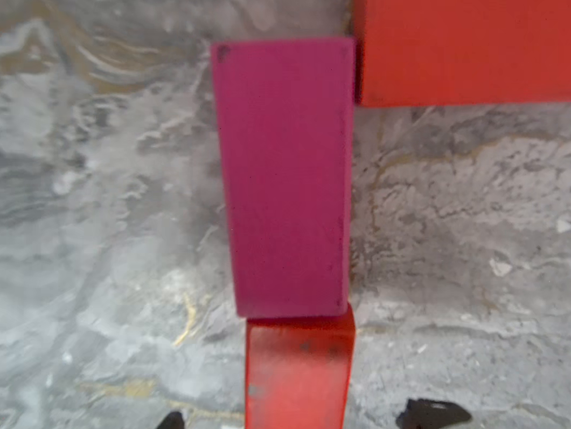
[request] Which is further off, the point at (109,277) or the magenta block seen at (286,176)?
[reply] The point at (109,277).
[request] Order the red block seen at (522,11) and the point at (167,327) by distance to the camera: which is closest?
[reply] The red block seen at (522,11).
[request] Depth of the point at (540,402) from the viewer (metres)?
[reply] ~0.120 metres.
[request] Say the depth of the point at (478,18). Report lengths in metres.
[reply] ~0.068 metres.
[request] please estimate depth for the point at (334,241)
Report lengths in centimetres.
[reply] ~8.3 centimetres.
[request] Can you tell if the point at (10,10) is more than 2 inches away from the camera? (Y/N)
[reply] Y.
